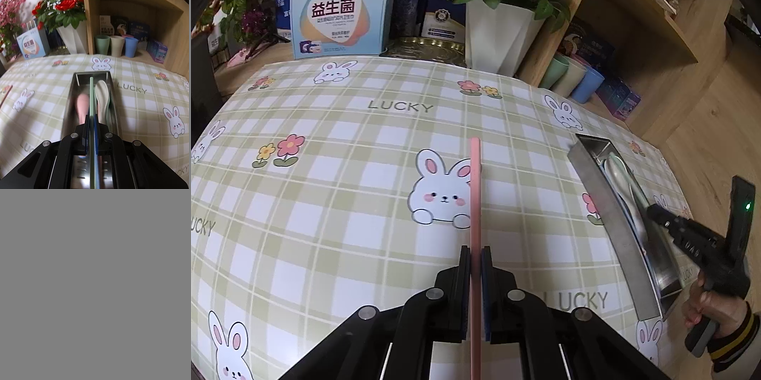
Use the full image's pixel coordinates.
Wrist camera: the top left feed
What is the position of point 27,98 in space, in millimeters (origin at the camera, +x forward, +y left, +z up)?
(234, 220, -13)

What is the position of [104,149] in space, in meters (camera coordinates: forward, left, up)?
(0.065, -0.008, -0.046)

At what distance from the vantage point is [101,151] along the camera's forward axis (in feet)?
0.208

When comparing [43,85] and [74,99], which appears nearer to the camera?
[74,99]

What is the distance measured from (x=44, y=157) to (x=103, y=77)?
0.224 metres

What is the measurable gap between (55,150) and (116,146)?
52mm

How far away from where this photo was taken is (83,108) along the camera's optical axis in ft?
0.595

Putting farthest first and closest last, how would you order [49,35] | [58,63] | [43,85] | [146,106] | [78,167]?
[49,35] > [58,63] > [43,85] > [146,106] > [78,167]

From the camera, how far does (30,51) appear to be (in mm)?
501

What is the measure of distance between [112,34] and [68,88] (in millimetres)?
448

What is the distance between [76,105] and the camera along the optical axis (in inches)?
7.25

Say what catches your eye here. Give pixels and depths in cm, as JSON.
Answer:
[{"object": "steel tray", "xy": [70, 104], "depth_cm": 16.7}, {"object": "white spoon", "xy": [101, 93], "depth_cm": 19.2}, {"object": "pink spoon", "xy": [83, 106], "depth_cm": 18.4}, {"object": "green chopstick", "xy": [91, 94], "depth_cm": 16.1}]

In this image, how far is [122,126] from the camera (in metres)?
0.173

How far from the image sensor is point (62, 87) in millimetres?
258

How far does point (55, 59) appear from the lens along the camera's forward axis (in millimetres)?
400

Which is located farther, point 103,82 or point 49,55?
point 49,55

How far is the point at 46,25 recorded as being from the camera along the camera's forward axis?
29.0 centimetres

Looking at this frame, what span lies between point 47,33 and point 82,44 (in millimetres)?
368
